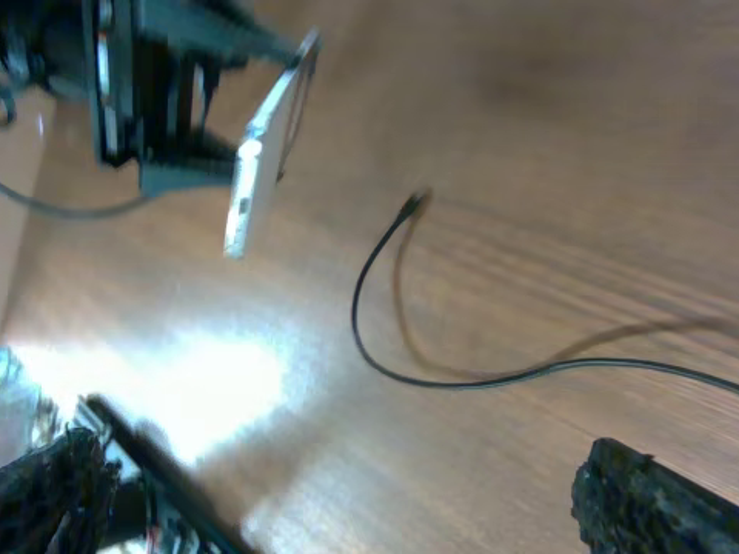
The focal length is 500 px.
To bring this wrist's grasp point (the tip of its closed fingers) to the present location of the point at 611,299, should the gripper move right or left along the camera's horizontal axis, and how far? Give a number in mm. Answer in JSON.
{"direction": "right", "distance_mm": 155}

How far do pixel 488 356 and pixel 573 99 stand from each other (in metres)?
0.185

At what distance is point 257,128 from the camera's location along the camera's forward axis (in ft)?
0.649

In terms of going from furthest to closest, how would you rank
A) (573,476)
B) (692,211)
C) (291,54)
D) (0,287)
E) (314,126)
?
(0,287) > (314,126) > (573,476) > (692,211) > (291,54)

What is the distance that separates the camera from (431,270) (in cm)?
38.9

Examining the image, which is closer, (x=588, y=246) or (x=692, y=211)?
(x=692, y=211)

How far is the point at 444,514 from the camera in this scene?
1.190ft

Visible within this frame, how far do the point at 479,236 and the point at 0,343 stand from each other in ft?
2.944

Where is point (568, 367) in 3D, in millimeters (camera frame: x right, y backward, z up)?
(128, -326, -58)

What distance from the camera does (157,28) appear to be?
0.237 metres

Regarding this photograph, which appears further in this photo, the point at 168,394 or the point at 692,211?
the point at 168,394

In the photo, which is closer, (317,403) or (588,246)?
(588,246)

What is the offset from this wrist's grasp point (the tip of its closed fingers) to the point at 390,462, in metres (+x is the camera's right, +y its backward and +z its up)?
(0.020, -0.297, -0.110)

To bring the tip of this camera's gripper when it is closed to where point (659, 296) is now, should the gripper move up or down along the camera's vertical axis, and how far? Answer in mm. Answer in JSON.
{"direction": "up", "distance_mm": 23}

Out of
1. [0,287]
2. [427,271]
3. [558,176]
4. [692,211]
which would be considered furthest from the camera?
[0,287]

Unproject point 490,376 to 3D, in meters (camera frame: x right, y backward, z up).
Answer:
(0.084, -0.355, -0.070)

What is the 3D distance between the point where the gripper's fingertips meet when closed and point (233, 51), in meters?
0.224

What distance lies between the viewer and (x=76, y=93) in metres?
0.271

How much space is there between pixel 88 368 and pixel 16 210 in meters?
0.364

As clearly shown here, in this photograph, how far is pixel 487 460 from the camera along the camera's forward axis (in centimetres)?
34.9

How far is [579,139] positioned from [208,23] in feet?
0.794

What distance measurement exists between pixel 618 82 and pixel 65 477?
0.363 meters

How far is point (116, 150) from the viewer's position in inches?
11.20

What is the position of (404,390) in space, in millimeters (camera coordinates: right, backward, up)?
(27, -391, -88)

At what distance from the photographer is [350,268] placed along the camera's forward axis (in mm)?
433

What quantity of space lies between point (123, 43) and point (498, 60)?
261 mm

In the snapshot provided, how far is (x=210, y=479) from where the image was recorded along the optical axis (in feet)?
1.660
